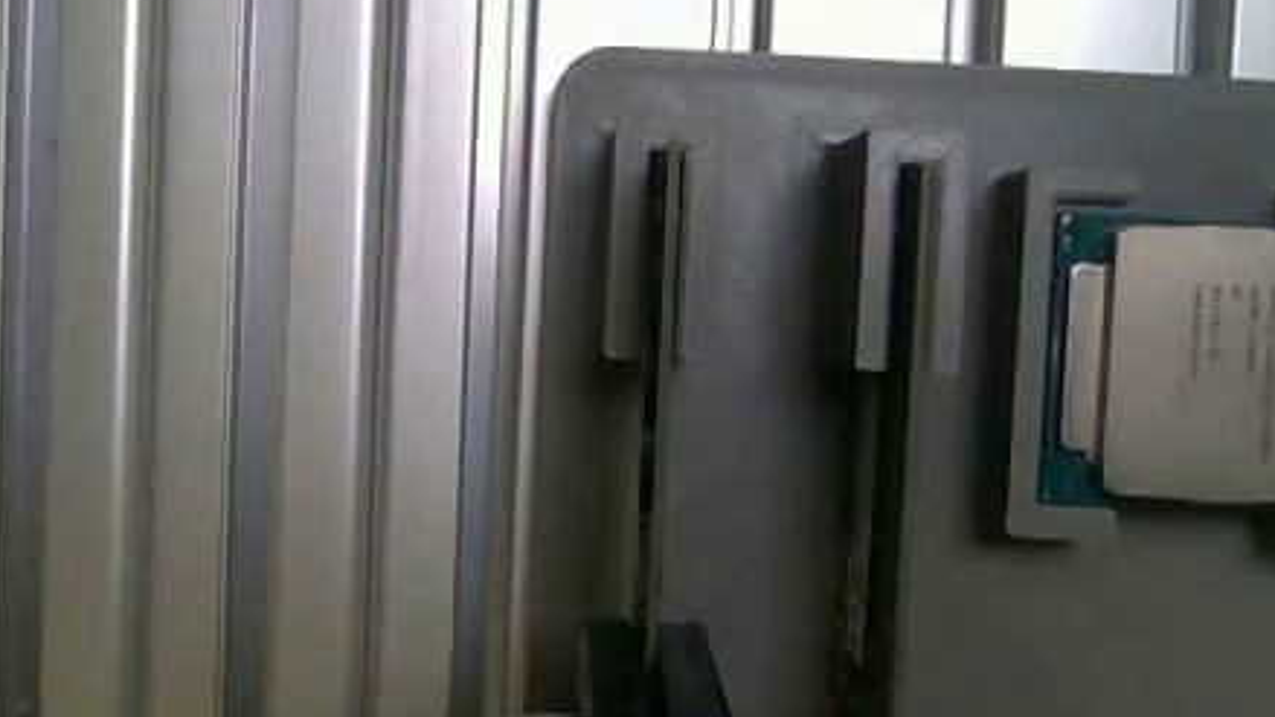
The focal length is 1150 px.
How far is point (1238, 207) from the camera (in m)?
0.186
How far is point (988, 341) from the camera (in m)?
0.186
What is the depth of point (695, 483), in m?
0.188
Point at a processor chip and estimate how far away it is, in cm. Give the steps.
Location: (1227, 317)
Endpoints: (1217, 504), (1237, 226)
Span in the image = √((1237 - 1217)² + (504 - 226)²) = 279 px
True span ≈ 4.3 cm
Depth = focal length · true span / span in the image = 1150 · 4.3 / 279 = 17.7 cm
